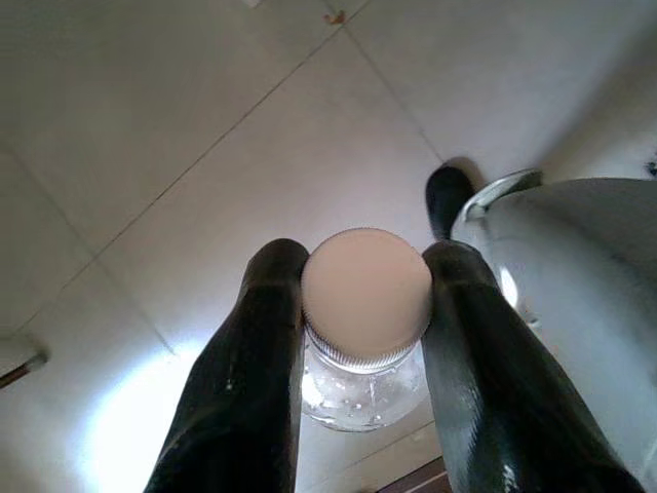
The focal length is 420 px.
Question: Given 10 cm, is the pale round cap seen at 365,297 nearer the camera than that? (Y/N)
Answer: Y

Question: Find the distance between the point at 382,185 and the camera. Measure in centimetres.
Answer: 62.6

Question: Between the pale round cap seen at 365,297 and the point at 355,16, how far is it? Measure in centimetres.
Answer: 59.4

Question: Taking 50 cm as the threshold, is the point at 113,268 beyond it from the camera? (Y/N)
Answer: Y

